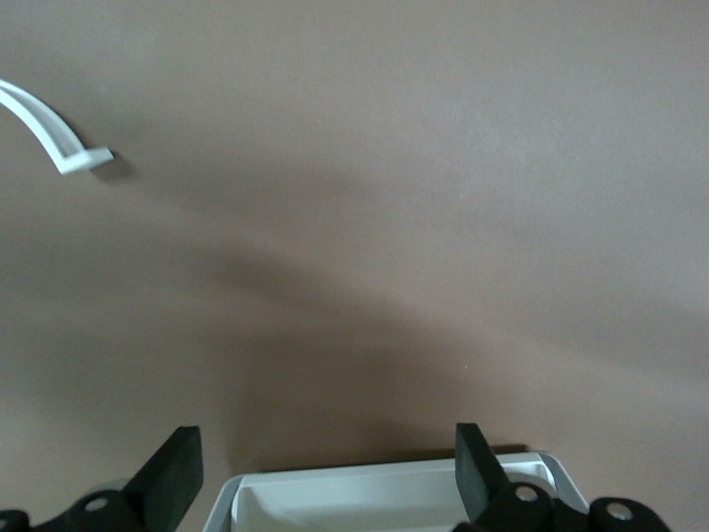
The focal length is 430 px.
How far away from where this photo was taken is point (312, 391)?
35.1 cm

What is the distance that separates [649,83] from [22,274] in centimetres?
47.1

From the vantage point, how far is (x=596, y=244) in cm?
31.6

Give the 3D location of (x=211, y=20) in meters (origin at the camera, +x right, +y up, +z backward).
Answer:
(-0.095, 0.162, -0.276)

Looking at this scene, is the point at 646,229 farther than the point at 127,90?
Yes

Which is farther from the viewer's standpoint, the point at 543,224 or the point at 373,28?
the point at 543,224

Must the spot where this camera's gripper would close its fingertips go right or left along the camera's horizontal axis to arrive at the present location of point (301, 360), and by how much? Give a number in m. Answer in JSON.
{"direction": "left", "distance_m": 0.035}

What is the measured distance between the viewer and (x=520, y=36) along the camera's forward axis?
278mm

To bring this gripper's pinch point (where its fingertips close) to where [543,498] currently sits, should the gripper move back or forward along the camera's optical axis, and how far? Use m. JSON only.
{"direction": "back", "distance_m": 0.062}

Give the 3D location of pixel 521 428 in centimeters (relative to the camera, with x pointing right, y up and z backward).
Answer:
(13.7, -13.3, -35.9)

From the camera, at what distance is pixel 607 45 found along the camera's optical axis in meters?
0.279

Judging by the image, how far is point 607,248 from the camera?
31.7 centimetres

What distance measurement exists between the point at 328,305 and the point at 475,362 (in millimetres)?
127

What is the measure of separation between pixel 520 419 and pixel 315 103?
297 millimetres

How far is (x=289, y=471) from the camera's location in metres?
0.372

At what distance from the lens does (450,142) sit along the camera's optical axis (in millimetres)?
297

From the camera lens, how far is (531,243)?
31.6 cm

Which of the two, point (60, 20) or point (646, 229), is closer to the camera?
point (60, 20)

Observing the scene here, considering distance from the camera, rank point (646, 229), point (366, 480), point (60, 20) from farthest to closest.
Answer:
point (366, 480), point (646, 229), point (60, 20)

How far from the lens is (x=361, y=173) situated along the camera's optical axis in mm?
303

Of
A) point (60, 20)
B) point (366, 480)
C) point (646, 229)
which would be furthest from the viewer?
point (366, 480)

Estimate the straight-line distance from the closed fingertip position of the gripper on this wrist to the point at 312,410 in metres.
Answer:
0.200

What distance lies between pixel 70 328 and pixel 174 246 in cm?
11.3

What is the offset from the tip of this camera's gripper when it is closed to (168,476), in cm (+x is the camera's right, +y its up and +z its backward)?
(-4.5, 0.2, 4.0)

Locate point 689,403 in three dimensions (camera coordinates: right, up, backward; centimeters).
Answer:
(27.4, -11.0, -35.2)

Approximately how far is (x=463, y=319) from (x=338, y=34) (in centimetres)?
22.1

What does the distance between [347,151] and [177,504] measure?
0.234 metres
